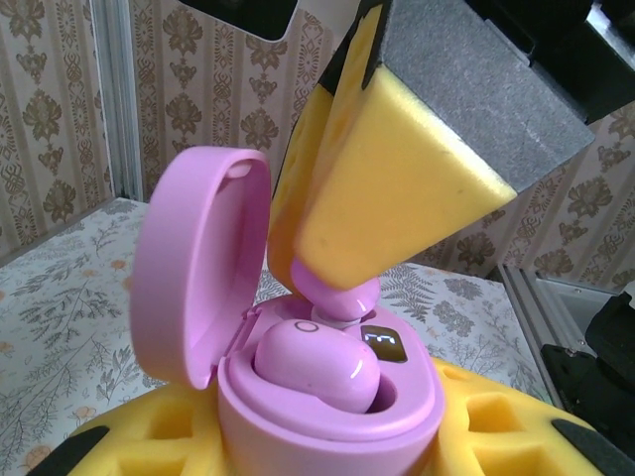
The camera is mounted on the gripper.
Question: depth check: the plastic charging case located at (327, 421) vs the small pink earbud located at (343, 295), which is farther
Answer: small pink earbud

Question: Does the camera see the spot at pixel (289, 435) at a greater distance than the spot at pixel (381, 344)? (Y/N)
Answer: N

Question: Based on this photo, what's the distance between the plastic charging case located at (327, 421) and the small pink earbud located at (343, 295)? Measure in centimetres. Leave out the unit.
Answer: 2.8

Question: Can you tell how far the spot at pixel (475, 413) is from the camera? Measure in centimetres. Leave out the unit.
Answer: 7.7

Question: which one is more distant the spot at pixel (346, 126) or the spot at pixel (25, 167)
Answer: spot at pixel (25, 167)

